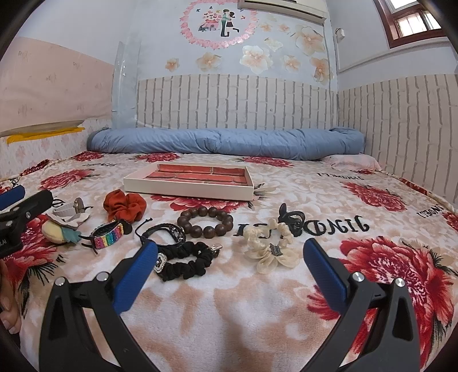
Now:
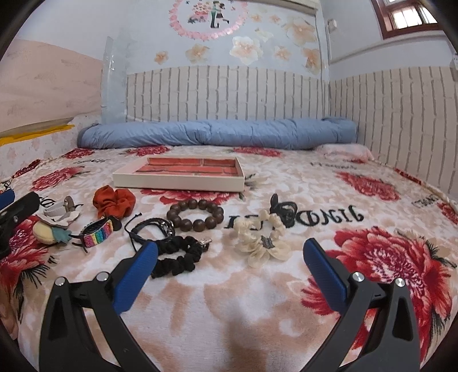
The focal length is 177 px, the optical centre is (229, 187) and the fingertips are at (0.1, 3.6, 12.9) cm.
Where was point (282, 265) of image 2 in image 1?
[289, 272]
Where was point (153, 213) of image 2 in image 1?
[164, 219]
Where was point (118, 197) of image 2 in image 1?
[129, 201]
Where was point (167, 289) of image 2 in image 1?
[178, 292]
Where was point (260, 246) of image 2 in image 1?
[269, 253]
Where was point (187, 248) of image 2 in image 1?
[198, 253]
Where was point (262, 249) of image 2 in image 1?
[271, 256]
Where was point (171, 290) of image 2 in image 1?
[182, 292]
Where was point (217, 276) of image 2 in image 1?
[226, 281]
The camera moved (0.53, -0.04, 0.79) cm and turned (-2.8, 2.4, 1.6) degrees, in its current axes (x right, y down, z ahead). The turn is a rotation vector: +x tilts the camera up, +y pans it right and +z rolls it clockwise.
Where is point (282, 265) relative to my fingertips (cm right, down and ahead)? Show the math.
In image 1: (289, 272)
Lens distortion: too large to triangulate
Depth by eye ≈ 18.1 cm
Right of the camera ≈ 6.0 cm
Down from the camera ≈ 8.8 cm
Offset = (right, down, depth) − fingertips = (6.0, 8.8, 18.1) − (0.1, 3.6, 12.9) = (5.9, 5.2, 5.2) cm
If I closed now, would that point be between the fingertips? no
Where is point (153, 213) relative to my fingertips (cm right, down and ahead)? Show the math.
In image 1: (164, 219)
Lens distortion: small
With the camera's turn undone = (164, 219) rotated by (2.8, -2.4, -1.6) degrees = (157, 213)
Parallax in x = 157 − 153 = 4 px, too small to triangulate
Depth by eye ≈ 29.0 cm
Right of the camera ≈ -13.5 cm
Down from the camera ≈ 4.6 cm
Offset = (right, down, depth) − fingertips = (-13.5, 4.6, 29.0) − (0.1, 3.6, 12.9) = (-13.6, 1.0, 16.1) cm
If I closed now, would that point be between the fingertips? no
